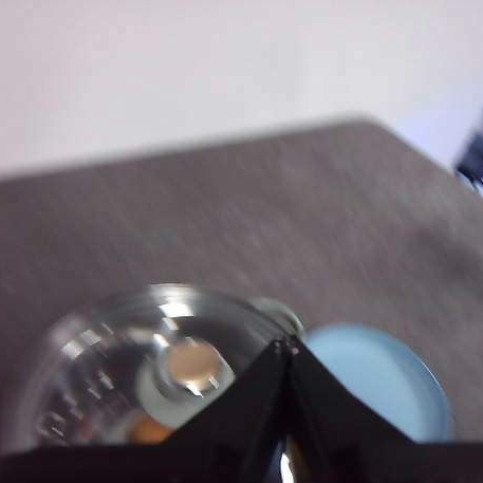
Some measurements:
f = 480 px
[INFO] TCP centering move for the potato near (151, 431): 0.110 meters left; 0.202 meters down.
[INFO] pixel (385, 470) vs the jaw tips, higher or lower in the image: Lower.
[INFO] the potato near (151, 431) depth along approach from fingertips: 0.203 meters.
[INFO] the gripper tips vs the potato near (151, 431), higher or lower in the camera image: Higher.
